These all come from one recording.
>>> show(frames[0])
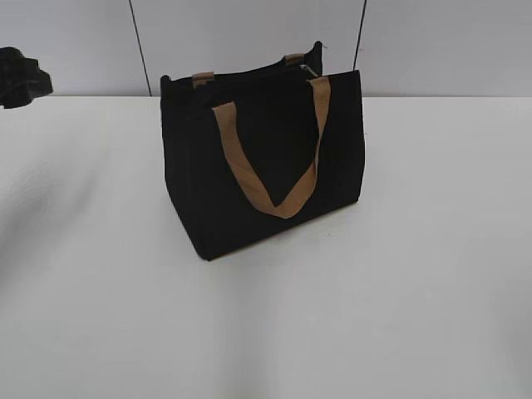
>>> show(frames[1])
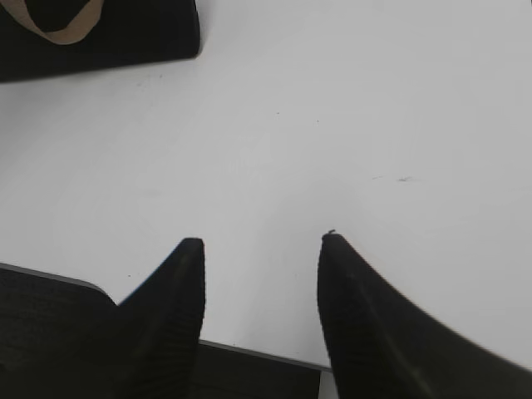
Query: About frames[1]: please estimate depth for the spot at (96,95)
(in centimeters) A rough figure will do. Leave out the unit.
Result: 44
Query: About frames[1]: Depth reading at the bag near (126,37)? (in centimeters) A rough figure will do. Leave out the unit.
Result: 44
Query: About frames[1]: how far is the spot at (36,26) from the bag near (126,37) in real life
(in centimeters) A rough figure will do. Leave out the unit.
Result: 8
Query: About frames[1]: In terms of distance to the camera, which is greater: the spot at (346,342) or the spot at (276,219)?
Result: spot at (276,219)
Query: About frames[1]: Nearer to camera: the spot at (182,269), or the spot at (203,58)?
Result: spot at (182,269)
